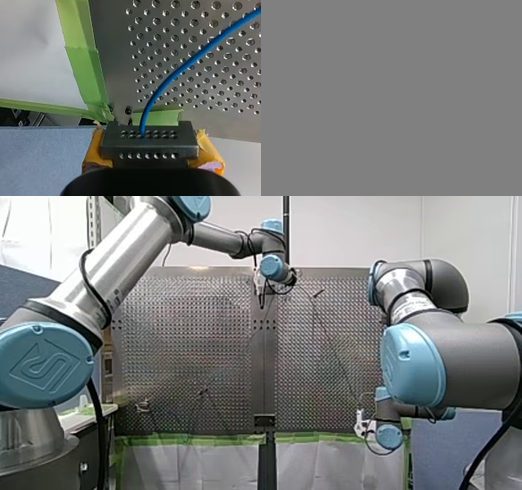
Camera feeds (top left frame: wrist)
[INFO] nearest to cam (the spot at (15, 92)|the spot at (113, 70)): The spot at (113, 70)
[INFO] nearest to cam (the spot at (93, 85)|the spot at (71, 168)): The spot at (93, 85)
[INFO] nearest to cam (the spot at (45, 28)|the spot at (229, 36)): The spot at (229, 36)
